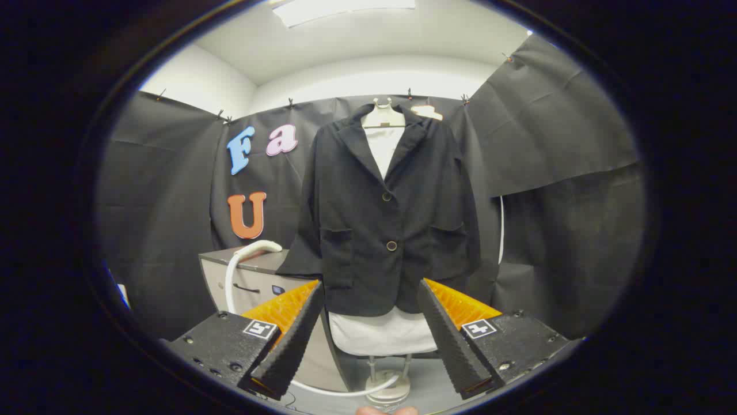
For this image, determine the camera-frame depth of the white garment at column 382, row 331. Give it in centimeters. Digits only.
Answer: 36.5
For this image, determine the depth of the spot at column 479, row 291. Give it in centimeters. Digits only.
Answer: 79.7
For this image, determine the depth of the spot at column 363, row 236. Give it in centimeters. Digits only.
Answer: 40.0
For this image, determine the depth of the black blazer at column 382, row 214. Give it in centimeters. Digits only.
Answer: 40.8
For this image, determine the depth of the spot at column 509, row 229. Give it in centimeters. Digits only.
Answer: 75.9
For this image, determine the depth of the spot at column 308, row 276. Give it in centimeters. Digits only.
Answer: 39.2
